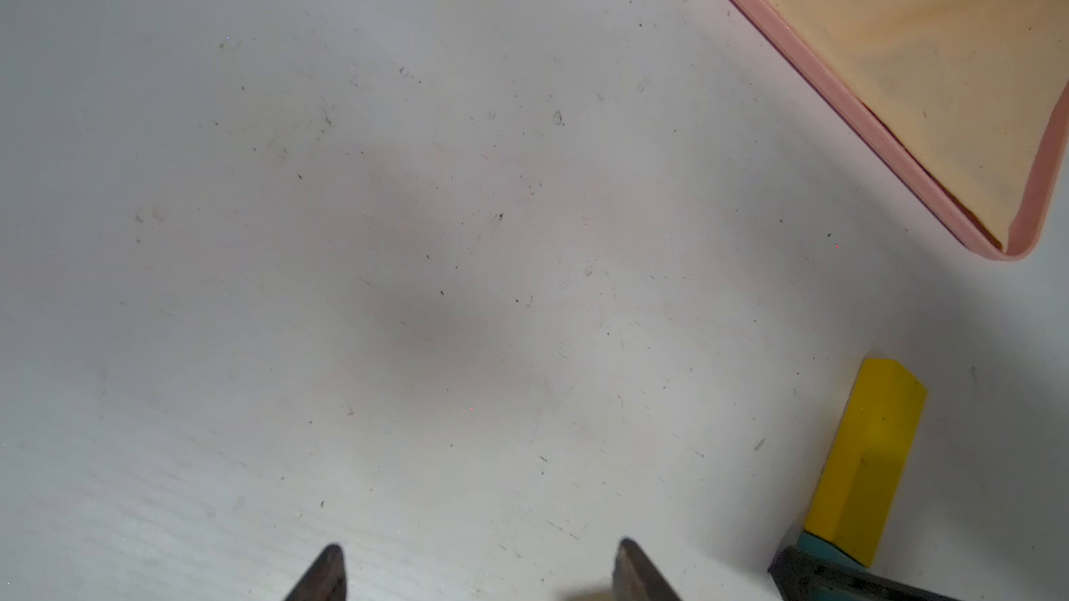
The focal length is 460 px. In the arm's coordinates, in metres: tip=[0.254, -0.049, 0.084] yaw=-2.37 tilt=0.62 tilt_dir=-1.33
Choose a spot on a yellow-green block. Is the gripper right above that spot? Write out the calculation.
Yellow-green block: at (881, 417)
Spot straight below the gripper: (407, 464)
Offset right in the image ~ 0.226 m
Offset up in the image ~ 0.005 m
Image right, in the arm's axes = (cos(yaw), sin(yaw)) = (cos(-2.37), sin(-2.37)) = (-0.717, -0.697)
Image up, in the arm's axes = (-sin(yaw), cos(yaw)) = (0.697, -0.717)
Move = offset right * image right + offset up * image up = 0.226 * (-0.717, -0.697) + 0.005 * (0.697, -0.717) = (-0.159, -0.161) m
Target = tip + move = (0.254, -0.049) + (-0.159, -0.161) = (0.095, -0.210) m
Distance to move = sqrt((-0.159)**2 + (-0.161)**2) = 0.226 m
Lined up (within 0.02 m)? 0.226 >= 0.02, so no
